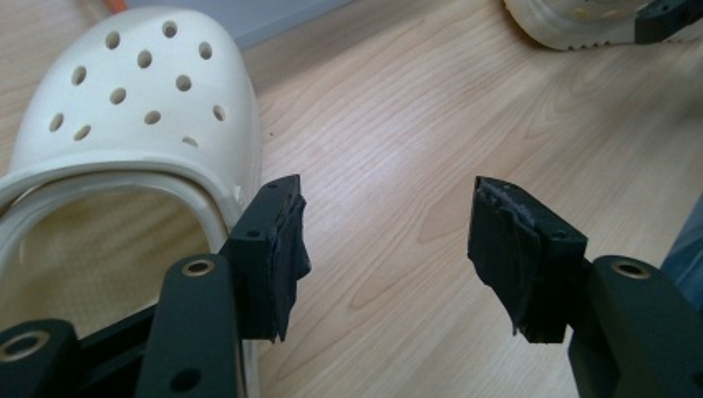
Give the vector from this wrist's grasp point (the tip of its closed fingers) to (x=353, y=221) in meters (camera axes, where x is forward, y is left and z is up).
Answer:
(0.098, 0.008, -0.007)

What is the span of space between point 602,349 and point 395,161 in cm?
17.8

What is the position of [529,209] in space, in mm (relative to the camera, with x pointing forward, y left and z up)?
(82, -41, -3)

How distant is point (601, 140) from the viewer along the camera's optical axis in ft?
0.947

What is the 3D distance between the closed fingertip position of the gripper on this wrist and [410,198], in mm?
117

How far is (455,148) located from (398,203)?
64mm

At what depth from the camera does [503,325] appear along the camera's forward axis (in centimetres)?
20.5

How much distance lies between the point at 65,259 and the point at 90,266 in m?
0.012

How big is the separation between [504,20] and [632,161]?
162 mm

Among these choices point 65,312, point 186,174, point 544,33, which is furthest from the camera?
point 544,33

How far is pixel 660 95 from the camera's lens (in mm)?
331

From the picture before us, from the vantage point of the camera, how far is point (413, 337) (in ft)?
0.628

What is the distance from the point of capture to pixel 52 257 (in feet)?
0.555

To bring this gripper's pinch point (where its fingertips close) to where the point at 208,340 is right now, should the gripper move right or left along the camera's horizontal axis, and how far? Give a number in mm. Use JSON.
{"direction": "left", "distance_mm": 32}

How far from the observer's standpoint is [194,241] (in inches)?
7.34

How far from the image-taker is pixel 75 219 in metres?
0.178

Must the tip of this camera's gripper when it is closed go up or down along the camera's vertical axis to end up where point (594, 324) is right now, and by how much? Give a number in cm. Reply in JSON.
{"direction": "down", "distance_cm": 1.7}

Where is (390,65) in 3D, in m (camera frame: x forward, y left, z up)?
(0.269, -0.030, 0.100)

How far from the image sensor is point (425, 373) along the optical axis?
185 mm

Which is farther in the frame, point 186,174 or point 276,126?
point 276,126

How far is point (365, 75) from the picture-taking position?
0.260 meters

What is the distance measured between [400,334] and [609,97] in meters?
0.286

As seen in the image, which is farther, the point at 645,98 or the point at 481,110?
the point at 645,98

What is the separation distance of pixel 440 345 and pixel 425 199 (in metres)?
0.086

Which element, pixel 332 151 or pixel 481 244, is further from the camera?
pixel 332 151

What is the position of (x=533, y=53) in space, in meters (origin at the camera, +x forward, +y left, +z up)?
(0.313, -0.161, 0.127)

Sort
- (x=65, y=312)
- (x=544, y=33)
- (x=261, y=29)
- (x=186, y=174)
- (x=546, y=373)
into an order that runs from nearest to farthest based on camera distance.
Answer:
(x=186, y=174) → (x=65, y=312) → (x=546, y=373) → (x=261, y=29) → (x=544, y=33)
